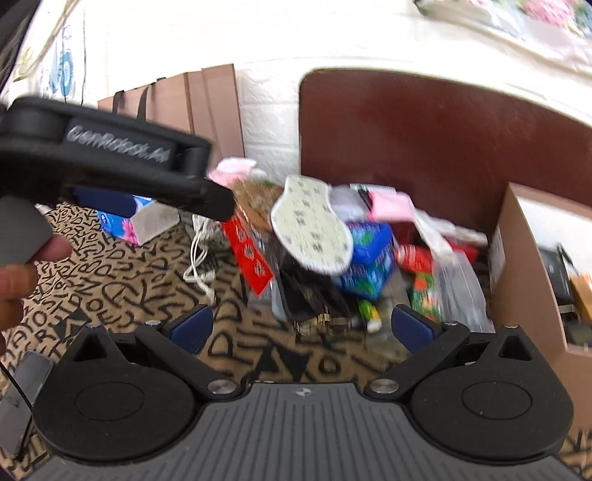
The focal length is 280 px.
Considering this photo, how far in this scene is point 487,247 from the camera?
342mm

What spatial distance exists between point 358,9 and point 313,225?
329 mm

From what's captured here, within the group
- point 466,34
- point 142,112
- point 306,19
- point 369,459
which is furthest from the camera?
point 142,112

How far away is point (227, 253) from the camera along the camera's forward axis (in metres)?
0.376

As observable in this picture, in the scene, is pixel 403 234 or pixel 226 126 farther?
pixel 226 126

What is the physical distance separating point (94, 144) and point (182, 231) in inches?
15.46

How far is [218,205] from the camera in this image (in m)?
0.130

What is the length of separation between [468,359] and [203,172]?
4.30 inches

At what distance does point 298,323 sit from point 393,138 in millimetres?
276

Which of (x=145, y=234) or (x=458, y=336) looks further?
(x=145, y=234)

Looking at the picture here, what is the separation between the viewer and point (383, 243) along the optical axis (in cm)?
25.2

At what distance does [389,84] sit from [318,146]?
0.148m

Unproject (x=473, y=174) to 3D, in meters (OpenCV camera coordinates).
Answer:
(0.230, -0.091, 0.317)

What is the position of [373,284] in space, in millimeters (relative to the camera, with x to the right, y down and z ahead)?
(65, 41, 251)

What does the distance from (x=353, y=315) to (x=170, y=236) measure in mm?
312

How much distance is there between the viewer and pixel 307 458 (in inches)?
1.44

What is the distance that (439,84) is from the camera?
0.286m

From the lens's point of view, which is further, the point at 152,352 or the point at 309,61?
the point at 309,61

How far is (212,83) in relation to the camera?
362 millimetres

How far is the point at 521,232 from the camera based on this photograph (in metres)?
0.212

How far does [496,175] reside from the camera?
11.85 inches

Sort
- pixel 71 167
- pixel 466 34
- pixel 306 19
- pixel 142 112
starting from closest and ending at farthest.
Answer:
pixel 71 167
pixel 466 34
pixel 306 19
pixel 142 112

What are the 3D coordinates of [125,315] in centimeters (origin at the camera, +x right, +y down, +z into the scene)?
(-21.3, 8.9, 27.1)
